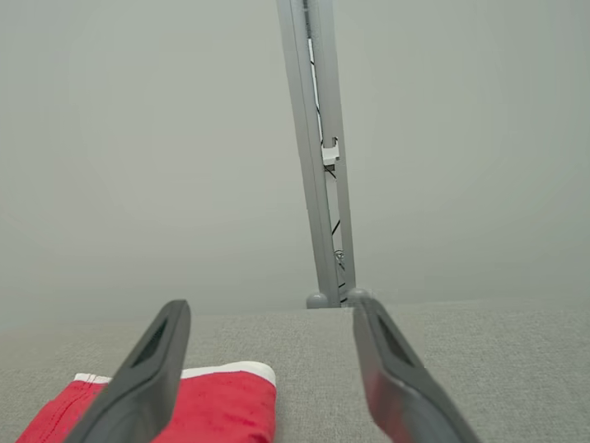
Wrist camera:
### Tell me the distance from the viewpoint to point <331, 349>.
34.8 centimeters

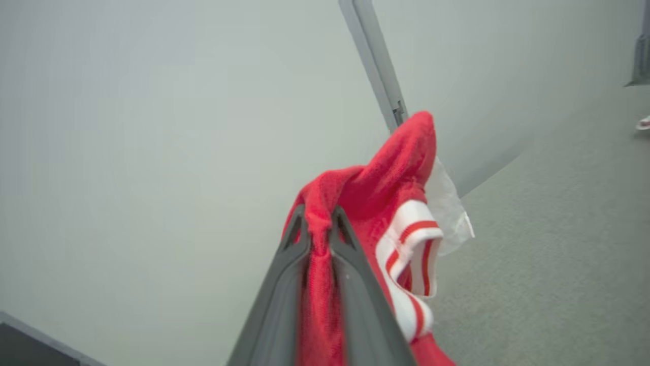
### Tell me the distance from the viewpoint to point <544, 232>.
34.5 centimeters

